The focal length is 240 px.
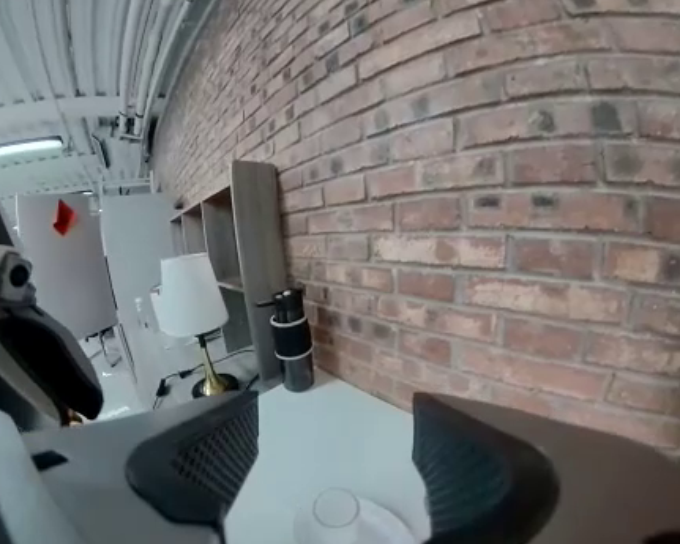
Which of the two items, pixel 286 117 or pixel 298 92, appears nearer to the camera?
pixel 298 92

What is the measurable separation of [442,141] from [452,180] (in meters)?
0.06

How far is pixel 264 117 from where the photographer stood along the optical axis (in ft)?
2.09

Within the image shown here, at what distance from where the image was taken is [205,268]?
0.52 metres

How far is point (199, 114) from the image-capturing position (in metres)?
1.05

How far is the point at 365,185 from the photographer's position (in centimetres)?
44.7

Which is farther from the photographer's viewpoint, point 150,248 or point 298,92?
point 150,248

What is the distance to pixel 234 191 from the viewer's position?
1.789 feet

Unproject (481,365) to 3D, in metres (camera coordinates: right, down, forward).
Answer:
(0.234, 0.151, 0.345)

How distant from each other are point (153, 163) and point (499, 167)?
149.89 inches

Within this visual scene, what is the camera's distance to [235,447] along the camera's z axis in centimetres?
7.0

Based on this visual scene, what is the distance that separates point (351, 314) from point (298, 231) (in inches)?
10.03

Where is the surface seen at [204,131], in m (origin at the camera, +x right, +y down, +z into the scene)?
(-0.678, -0.717, 1.010)

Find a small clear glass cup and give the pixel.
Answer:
[336,511]

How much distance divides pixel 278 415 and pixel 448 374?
0.37 m

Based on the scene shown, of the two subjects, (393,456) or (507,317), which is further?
(393,456)

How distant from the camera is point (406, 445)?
37.8 centimetres

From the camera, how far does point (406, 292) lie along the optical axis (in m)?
0.43
